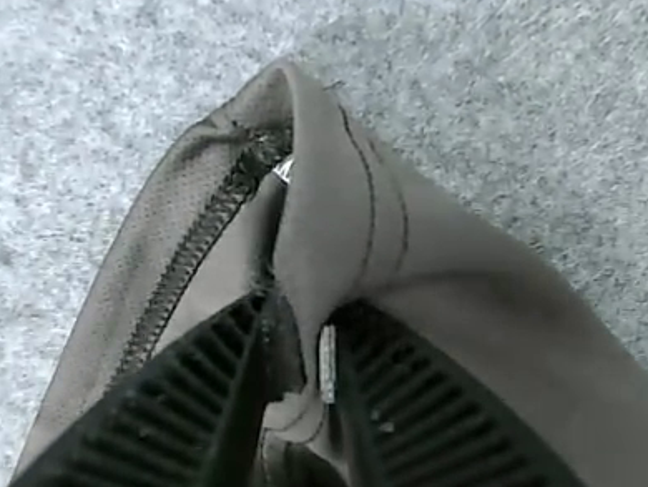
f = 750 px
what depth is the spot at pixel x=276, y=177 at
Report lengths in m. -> 0.147m
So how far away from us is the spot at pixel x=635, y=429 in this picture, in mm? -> 173mm
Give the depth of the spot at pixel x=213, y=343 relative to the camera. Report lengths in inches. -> 4.4in
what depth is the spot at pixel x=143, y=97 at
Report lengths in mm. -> 151mm
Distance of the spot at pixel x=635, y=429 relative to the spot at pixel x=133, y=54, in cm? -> 13.6cm
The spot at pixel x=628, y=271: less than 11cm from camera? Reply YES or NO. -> NO
